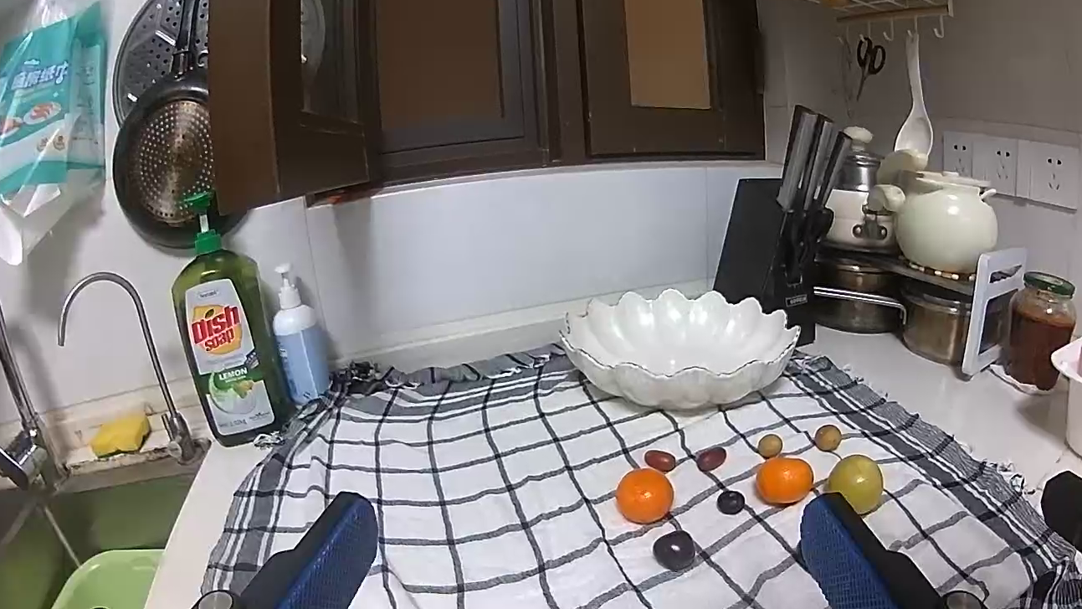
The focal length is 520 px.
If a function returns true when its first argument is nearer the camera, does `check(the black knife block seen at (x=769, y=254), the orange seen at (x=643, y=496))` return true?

No.

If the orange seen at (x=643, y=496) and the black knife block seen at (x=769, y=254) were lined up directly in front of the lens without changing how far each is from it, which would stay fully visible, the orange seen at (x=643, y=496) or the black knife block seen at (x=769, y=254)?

The orange.

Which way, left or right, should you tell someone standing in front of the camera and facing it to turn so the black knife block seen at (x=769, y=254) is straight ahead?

Left.

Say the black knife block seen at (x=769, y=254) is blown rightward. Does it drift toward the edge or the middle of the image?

The edge.

